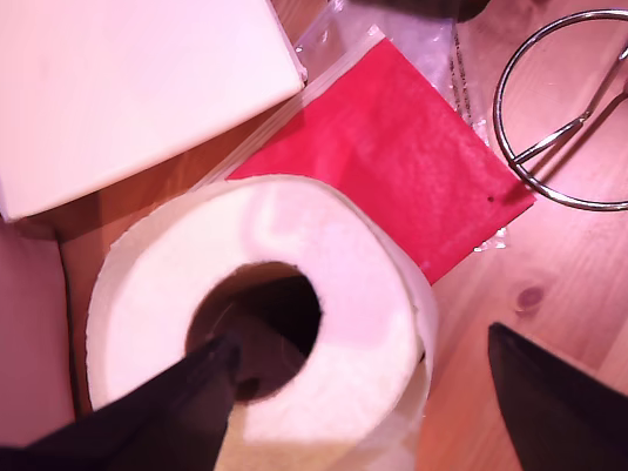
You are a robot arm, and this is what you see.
How far is the roll at (256, 328) from me, looking through this camera (centimeters)? Leave out the unit. -> 20.0
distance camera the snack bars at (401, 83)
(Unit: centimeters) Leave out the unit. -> No snack bars visible
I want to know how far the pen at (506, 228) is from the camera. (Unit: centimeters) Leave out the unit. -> Not found
